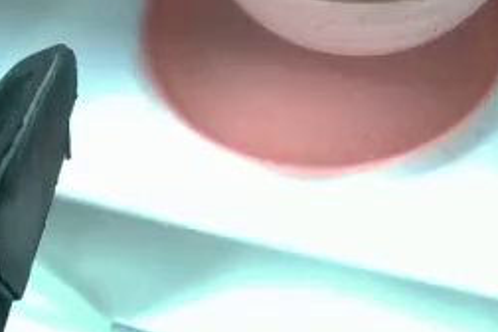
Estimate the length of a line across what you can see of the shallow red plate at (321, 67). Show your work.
Actual span: about 17.6 cm
Edges: (142, 42), (493, 92)
Span in the image = sqrt((493 - 142)^2 + (92 - 42)^2) = 355 px
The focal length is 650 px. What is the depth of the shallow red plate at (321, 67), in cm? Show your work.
Depth = focal length * actual span / span in the image = 650 * 17.6 / 355 = 32.2 cm
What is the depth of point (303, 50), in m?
0.330
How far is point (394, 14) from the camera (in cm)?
27.8
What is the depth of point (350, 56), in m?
0.323
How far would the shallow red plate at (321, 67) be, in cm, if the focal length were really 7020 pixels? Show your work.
Depth = focal length * actual span / span in the image = 7020 * 17.6 / 355 = 348.0 cm
